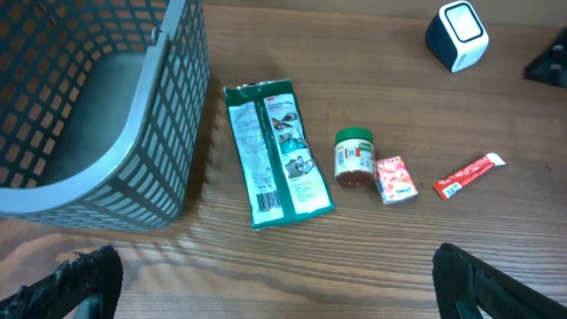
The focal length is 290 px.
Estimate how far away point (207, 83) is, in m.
0.553
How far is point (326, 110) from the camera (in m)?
0.579
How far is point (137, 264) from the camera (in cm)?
9.4
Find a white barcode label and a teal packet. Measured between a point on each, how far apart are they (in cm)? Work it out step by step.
White barcode label: at (454, 189), depth ~ 50.2 cm
Teal packet: at (286, 185), depth ~ 48.7 cm
Difference across the image ~ 29.5 cm
Depth difference = 50.2 - 48.7 = 1.5 cm
Straight-line distance = sqrt(difference across the image**2 + depth difference**2) = sqrt(29.5**2 + 1.5**2) = 29.5 cm
